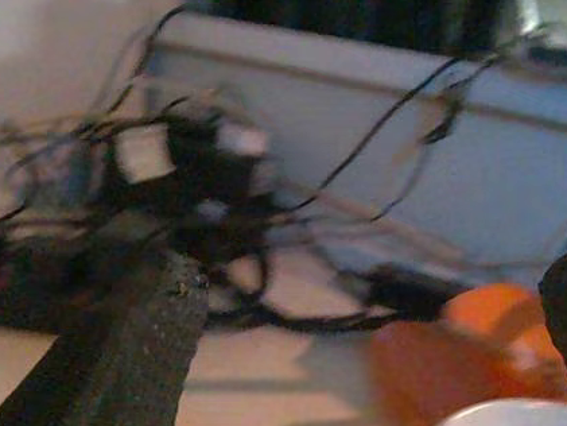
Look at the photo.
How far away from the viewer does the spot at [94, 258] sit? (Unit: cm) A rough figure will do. 36 cm.
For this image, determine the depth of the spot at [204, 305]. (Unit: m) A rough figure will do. 0.10 m.
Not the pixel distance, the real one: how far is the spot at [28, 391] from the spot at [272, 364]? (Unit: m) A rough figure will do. 0.32 m.
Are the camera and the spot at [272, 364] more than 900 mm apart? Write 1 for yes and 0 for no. 0
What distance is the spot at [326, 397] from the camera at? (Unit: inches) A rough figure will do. 14 in.
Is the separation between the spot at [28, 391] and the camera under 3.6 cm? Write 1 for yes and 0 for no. 0
